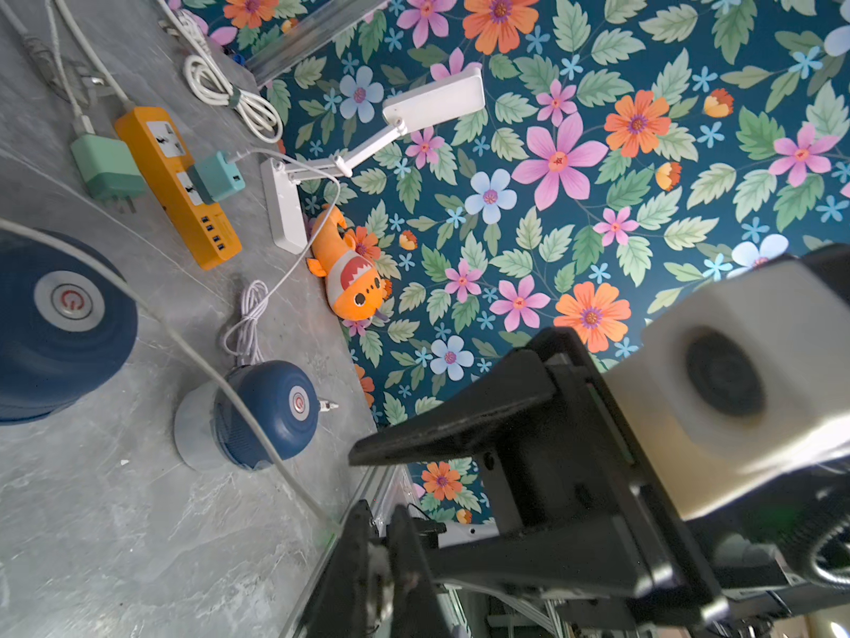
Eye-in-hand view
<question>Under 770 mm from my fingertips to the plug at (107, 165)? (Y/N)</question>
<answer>Y</answer>
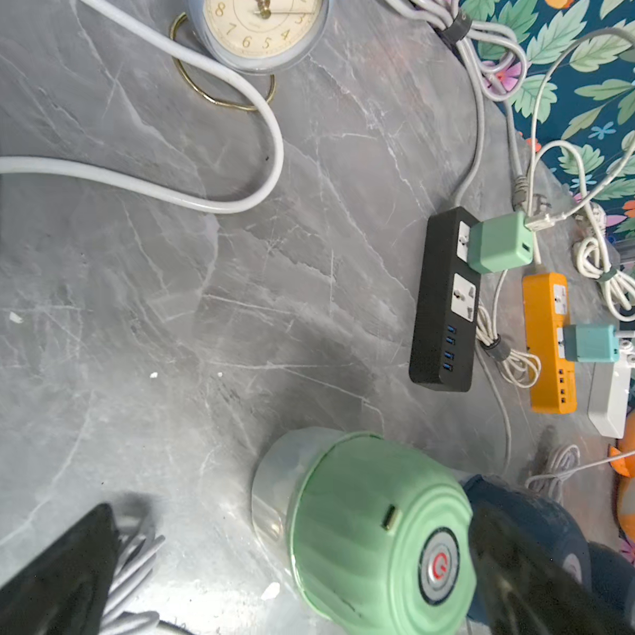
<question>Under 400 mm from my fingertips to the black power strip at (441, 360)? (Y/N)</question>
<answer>Y</answer>
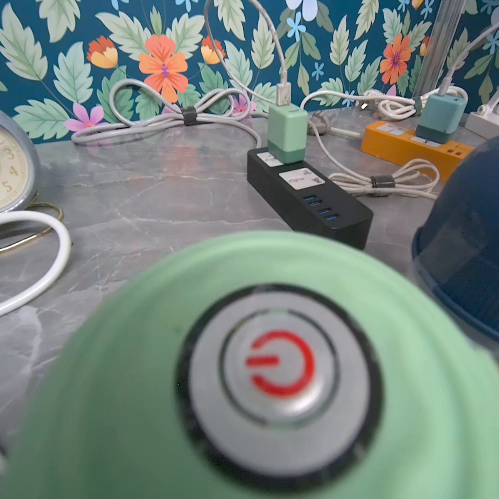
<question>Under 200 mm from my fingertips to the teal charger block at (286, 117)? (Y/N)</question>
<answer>N</answer>
